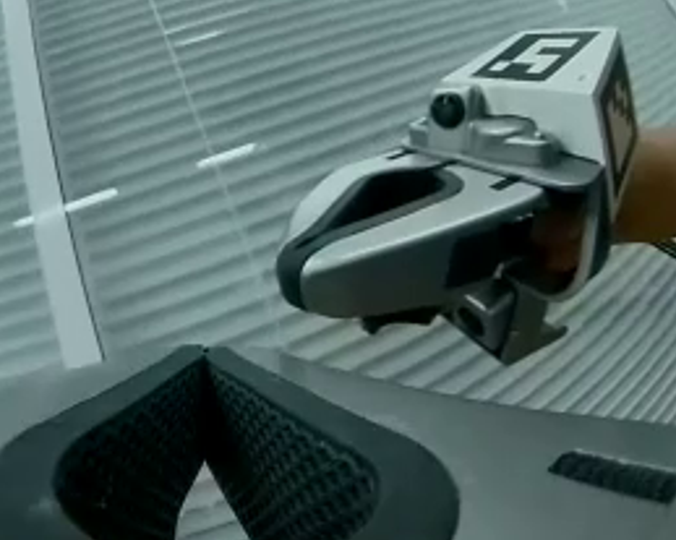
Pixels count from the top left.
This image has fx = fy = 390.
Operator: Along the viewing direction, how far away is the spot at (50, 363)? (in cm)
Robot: Around 31.3 cm
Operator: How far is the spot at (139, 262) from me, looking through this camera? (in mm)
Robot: Around 362 mm
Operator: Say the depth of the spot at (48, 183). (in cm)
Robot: Around 29.9 cm
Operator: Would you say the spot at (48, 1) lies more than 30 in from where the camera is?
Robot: No
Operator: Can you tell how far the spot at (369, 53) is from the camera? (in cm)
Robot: Around 47.6 cm
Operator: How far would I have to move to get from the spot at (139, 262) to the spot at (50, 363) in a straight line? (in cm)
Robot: Around 13.3 cm
